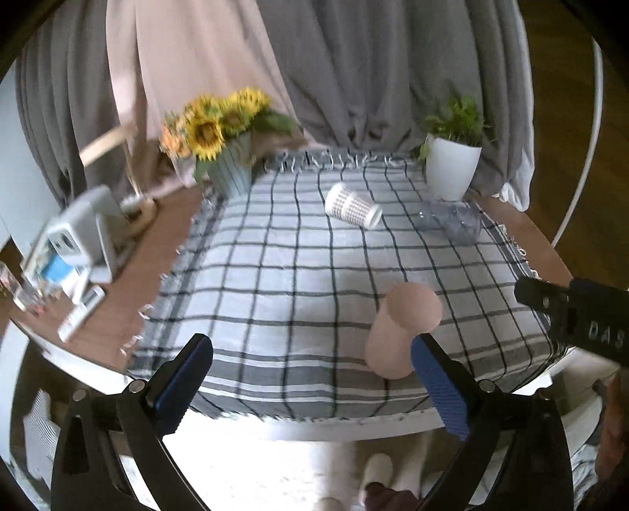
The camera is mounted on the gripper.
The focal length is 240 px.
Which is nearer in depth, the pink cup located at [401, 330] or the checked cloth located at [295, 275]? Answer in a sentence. The pink cup is the nearer one.
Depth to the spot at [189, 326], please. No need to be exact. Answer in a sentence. That's 13 inches.
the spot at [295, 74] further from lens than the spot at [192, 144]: Yes
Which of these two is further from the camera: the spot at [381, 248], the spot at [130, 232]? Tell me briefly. the spot at [130, 232]
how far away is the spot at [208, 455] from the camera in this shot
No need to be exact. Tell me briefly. Somewhere near 29 inches.
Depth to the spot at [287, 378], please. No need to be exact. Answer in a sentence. The depth is 10 inches.
